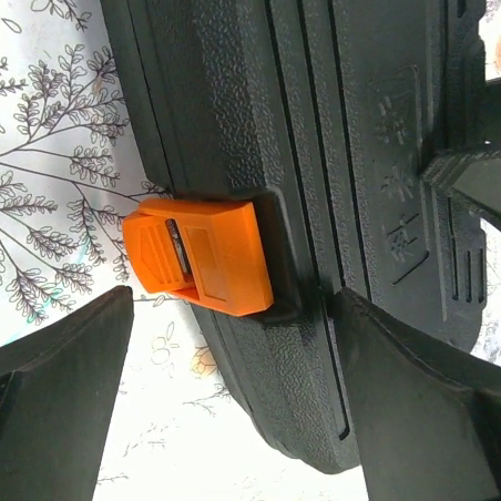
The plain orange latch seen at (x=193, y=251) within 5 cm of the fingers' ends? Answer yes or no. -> yes
